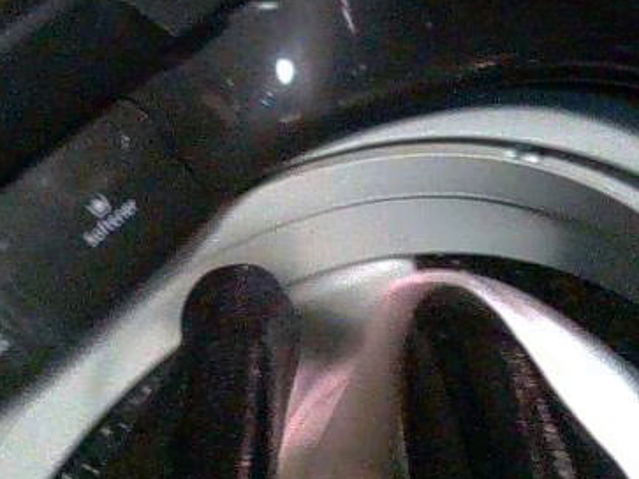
Need depth of the point at (530,428) from the camera. Measure in cm. -> Around 6.9 cm
What's the length of the vector from the point at (152,92) to the point at (530,428), in cm? -> Around 32.6 cm
Estimate how far from the lens the point at (189,409) is. Measure in cm. -> Around 7.0 cm
